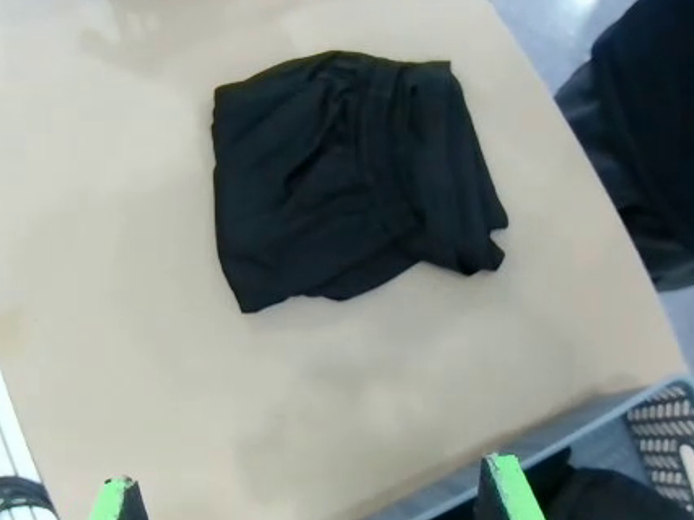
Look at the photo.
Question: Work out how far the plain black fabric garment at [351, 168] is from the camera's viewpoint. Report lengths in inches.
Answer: I'd estimate 19.2 in.

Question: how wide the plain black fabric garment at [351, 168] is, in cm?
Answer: Probably around 24.2 cm.

